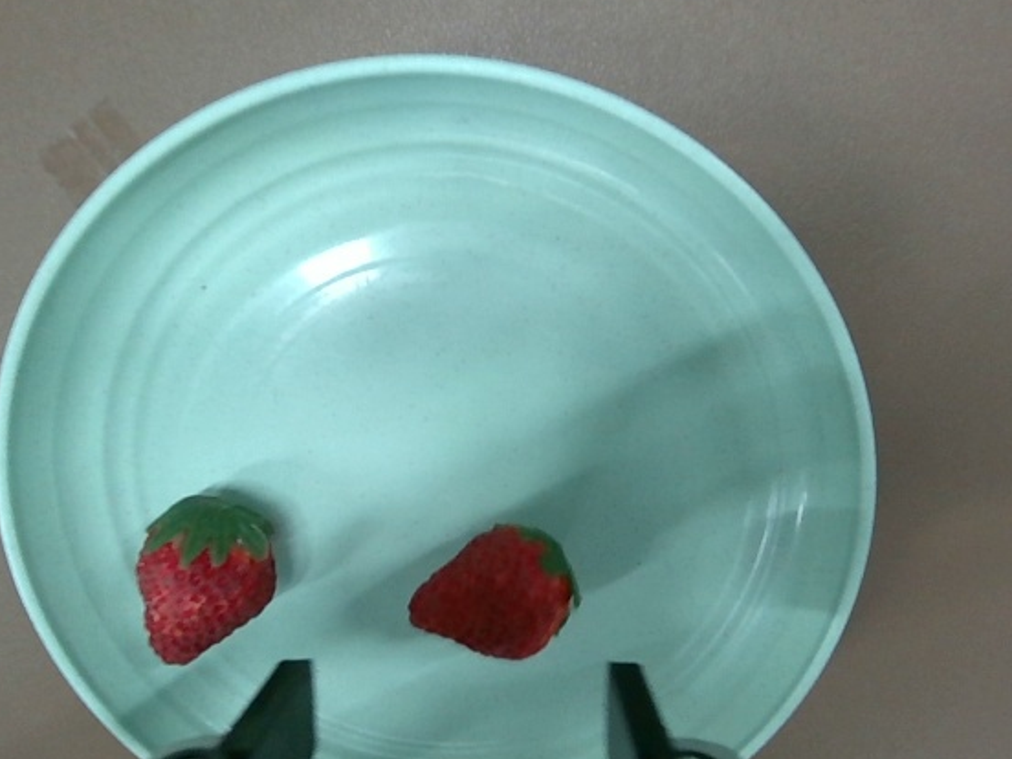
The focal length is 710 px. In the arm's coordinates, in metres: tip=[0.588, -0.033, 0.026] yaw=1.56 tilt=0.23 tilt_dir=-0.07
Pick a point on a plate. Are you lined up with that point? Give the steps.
Plate: pixel (462, 288)
Where the gripper would land: (467, 624)
Offset right in the image ≈ 0.002 m
Offset up in the image ≈ 0.089 m
Image right, in the arm's axes = (cos(yaw), sin(yaw)) = (cos(1.56), sin(1.56)) = (0.011, 1.000)
Image up, in the arm's axes = (-sin(yaw), cos(yaw)) = (-1.000, 0.011)
Move = offset right × image right + offset up × image up = 0.002 × (0.011, 1.000) + 0.089 × (-1.000, 0.011) = (-0.089, 0.003) m
Target = tip + move = (0.588, -0.033) + (-0.089, 0.003) = (0.499, -0.030) m
Distance to move = √((-0.089)² + 0.003²) = 0.089 m
Lined up (within 0.02 m)? 0.089 ≥ 0.02, so no
